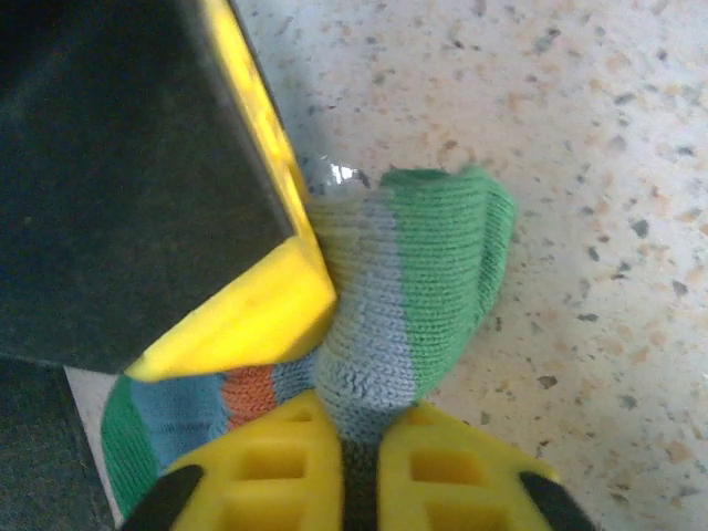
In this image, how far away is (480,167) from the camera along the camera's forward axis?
95mm

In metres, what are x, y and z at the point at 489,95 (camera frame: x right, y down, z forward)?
(0.029, -0.037, 0.093)

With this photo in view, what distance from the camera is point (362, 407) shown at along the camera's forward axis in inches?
2.90

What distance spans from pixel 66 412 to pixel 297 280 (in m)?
0.227

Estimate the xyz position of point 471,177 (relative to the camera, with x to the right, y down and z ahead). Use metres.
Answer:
(0.022, -0.017, 0.081)

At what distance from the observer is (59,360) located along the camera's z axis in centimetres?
6.0

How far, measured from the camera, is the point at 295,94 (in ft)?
0.412

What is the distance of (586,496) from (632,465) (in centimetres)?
1.2

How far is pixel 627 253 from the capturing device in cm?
8.0

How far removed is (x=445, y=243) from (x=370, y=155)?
0.150 feet

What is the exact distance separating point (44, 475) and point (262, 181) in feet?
0.757

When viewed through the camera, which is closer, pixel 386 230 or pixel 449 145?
pixel 386 230

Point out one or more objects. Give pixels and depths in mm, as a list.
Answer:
- sock [426, 266]: 74 mm

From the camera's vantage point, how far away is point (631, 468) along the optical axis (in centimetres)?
8.2

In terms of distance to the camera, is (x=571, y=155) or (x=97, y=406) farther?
(x=97, y=406)

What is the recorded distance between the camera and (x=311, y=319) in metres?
0.075

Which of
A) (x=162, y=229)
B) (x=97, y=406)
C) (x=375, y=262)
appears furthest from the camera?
(x=97, y=406)

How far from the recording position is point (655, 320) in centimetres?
7.8
